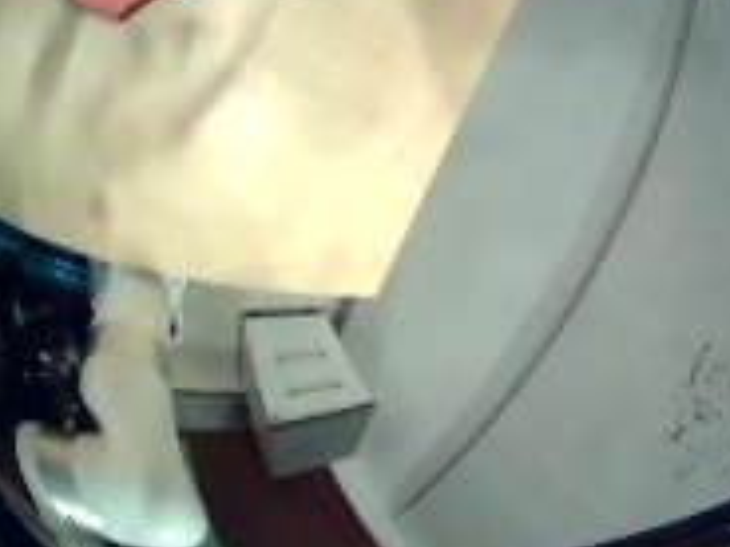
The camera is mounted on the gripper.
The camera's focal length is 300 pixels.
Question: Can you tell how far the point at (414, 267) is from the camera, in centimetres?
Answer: Roughly 109.4cm from the viewpoint.

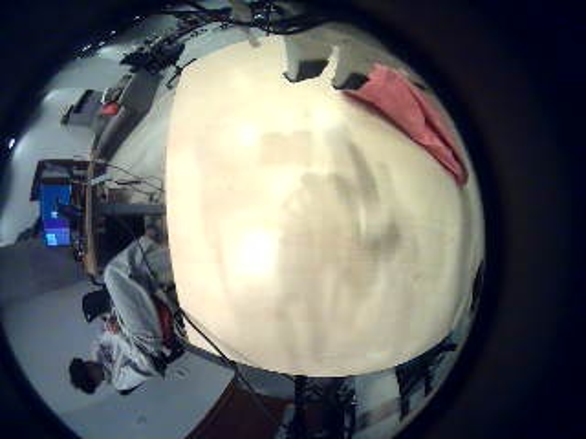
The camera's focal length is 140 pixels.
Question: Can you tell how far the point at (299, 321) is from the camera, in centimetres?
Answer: Roughly 16.0cm from the viewpoint.

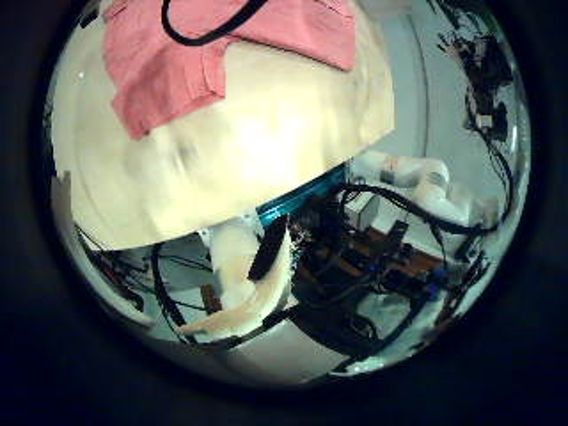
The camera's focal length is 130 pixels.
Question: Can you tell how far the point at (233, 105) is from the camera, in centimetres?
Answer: Roughly 19.1cm from the viewpoint.

